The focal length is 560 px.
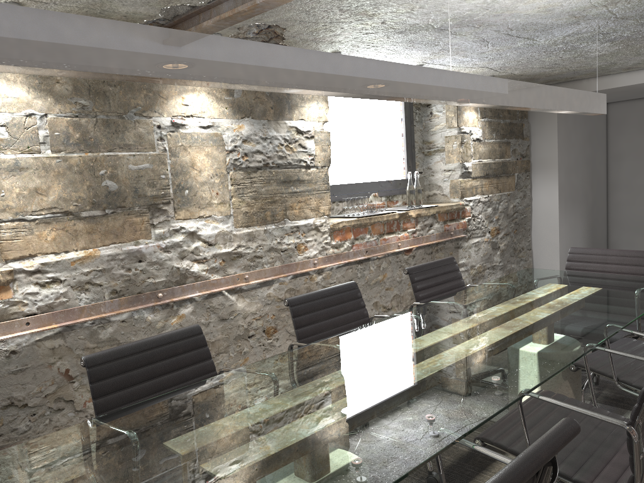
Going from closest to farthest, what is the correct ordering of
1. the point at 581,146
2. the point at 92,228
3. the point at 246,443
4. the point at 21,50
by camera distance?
the point at 21,50, the point at 246,443, the point at 92,228, the point at 581,146

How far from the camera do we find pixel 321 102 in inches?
146

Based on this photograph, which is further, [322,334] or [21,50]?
[322,334]

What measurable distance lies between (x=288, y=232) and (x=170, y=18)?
1.45 metres

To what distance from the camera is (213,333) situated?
10.4ft

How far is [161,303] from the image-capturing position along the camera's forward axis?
288cm

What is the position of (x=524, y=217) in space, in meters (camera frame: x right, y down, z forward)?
(2.10, -0.25, 5.78)

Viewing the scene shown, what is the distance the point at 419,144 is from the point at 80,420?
3.62m

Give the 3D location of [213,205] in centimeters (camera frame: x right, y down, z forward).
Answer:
(-61, -20, 316)

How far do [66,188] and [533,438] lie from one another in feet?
7.29

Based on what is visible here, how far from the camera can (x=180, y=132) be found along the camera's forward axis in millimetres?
2993

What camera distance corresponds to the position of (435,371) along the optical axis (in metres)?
1.87

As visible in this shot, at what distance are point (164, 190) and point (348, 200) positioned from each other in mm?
1518

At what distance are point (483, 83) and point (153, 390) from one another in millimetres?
1717

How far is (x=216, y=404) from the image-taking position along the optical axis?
5.62ft

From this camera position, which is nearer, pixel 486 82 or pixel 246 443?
pixel 246 443

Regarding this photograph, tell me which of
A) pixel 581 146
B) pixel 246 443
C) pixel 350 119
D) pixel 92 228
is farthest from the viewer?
pixel 581 146

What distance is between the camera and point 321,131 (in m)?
3.70

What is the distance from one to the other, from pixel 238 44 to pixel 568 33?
273 cm

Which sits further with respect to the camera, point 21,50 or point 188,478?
point 188,478

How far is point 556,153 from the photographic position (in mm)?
5643

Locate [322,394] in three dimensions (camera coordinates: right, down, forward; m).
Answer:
(0.00, 0.48, 1.74)

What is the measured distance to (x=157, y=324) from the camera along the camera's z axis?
294 cm
